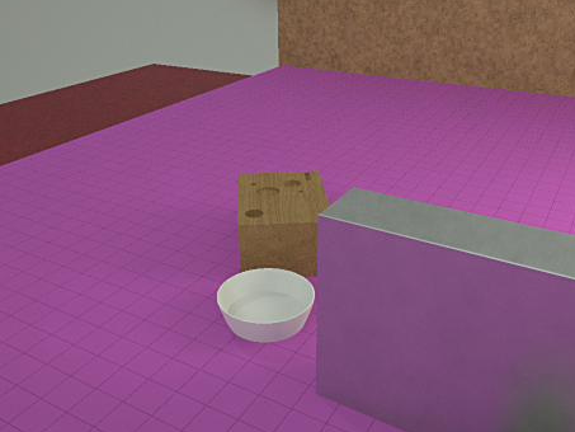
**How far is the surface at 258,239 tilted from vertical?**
Roughly 0 degrees.

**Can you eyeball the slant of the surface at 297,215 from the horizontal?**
Roughly 0 degrees.

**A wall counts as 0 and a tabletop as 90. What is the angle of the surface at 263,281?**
Roughly 18 degrees.

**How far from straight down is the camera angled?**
Roughly 64 degrees.

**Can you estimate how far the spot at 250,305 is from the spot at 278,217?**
Roughly 11 centimetres.

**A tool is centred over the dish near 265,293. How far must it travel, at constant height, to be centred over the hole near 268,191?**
Roughly 18 centimetres.

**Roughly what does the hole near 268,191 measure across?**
Roughly 3 centimetres.

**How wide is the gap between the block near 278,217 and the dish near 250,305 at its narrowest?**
Roughly 3 centimetres.

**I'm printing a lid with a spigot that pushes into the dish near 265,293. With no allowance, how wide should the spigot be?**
Roughly 11 centimetres.

